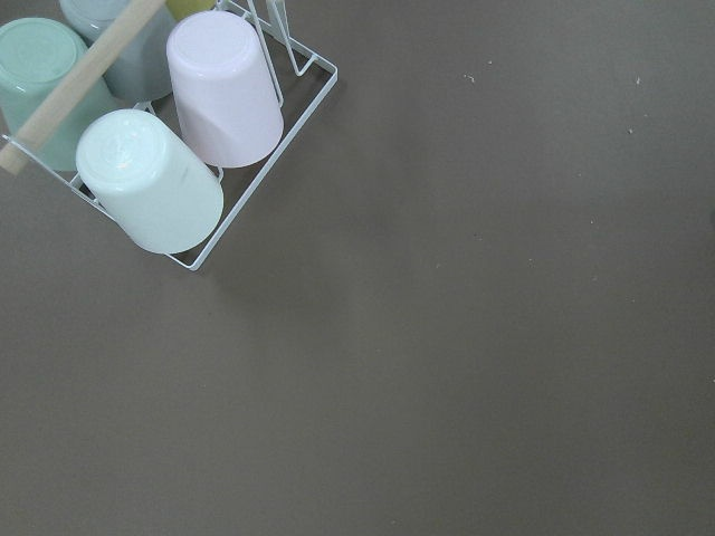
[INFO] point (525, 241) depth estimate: 47.3 cm.
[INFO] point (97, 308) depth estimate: 44.6 cm.
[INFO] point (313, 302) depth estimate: 45.5 cm.
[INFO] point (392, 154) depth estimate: 48.4 cm.
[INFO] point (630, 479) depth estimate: 43.8 cm.
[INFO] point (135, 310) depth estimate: 44.7 cm.
